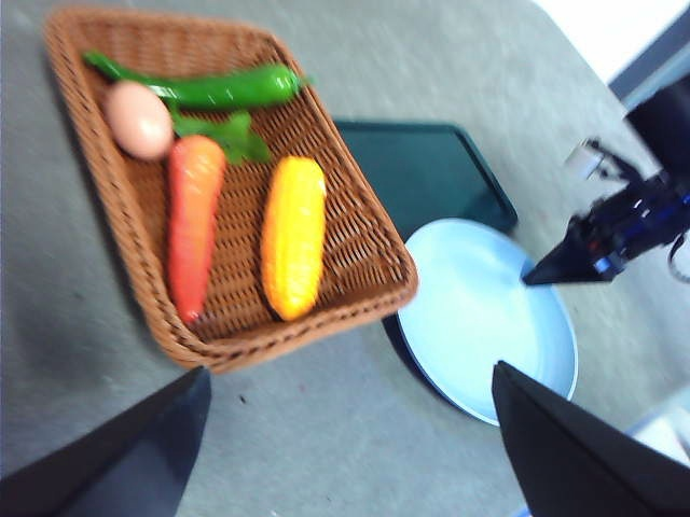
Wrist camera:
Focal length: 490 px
Suppose the carrot and a cup placed at the exact middle of the image trade positions. Which way does the carrot travel, left or right?
A: right
B: left
A
When adding a border on one side to centre the carrot, which side is left without a border, right or left?
A: left
B: right
B
With x increasing to the right across the image, is the x-coordinate of the orange-yellow corn greater than that of the pinkish round fruit at (x=138, y=117)?
A: yes
B: no
A
In the camera's image, would moving the orange-yellow corn straight to the left head it toward the pinkish round fruit at (x=138, y=117)?
A: yes
B: no
A
Which vertical edge of the frame is not the closest one to the long green pepper at (x=205, y=87), left or right?
A: left
B: right
B
